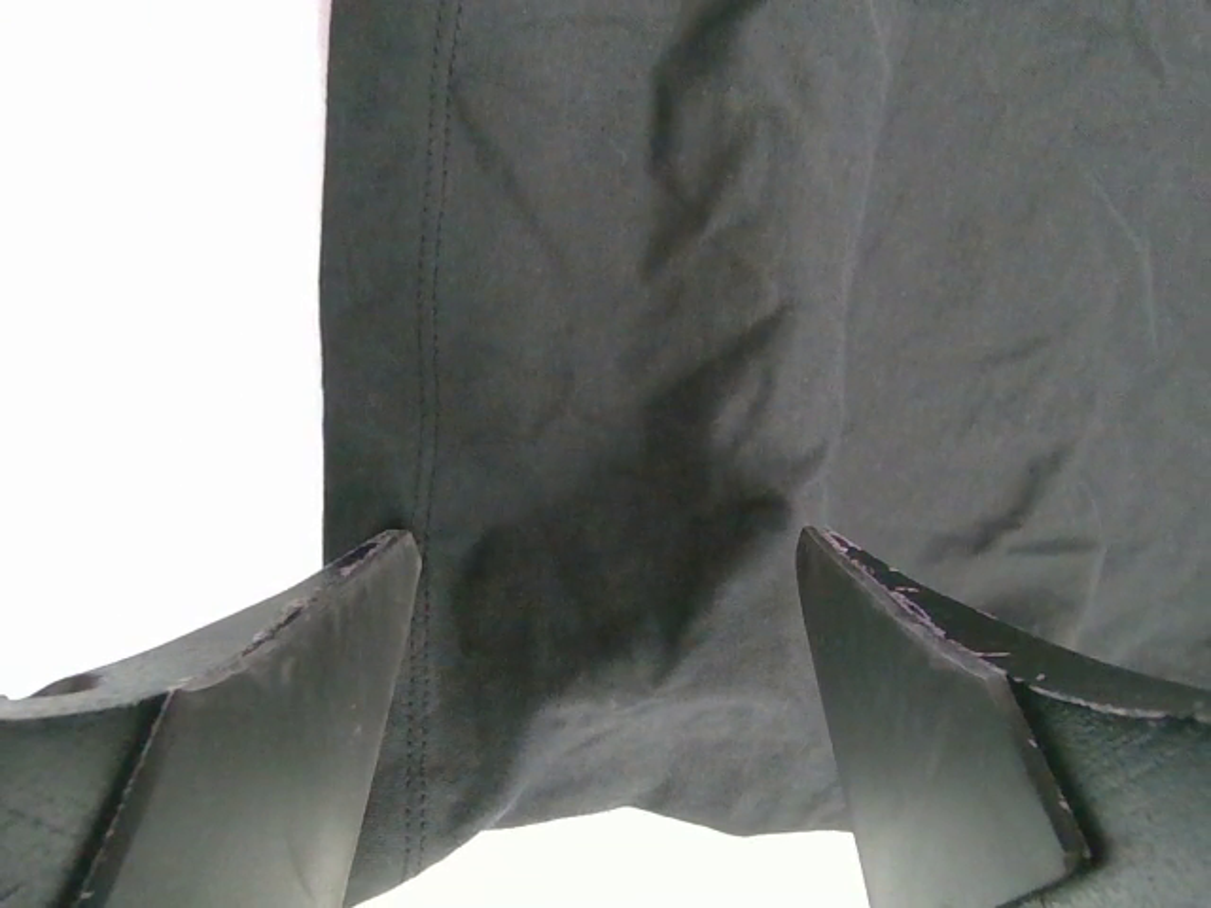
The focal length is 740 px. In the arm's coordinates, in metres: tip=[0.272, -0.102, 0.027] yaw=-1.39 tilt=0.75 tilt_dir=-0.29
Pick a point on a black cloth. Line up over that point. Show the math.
Black cloth: at (695, 279)
Spot straight below the gripper: (587, 535)
Error right in the picture ≈ 0.025 m
Error up in the picture ≈ 0.052 m
Picture right, in the arm's axes = (cos(yaw), sin(yaw)) = (cos(-1.39), sin(-1.39)) = (0.180, -0.984)
Picture up, in the arm's axes = (-sin(yaw), cos(yaw)) = (0.984, 0.180)
Move = error right × picture right + error up × picture up = 0.025 × (0.180, -0.984) + 0.052 × (0.984, 0.180) = (0.056, -0.015) m
Target = tip + move = (0.272, -0.102) + (0.056, -0.015) = (0.328, -0.117) m
Length of the move = √(0.056² + (-0.015)²) = 0.058 m
Lined up already (within 0.02 m)? 0.058 ≥ 0.02, so no
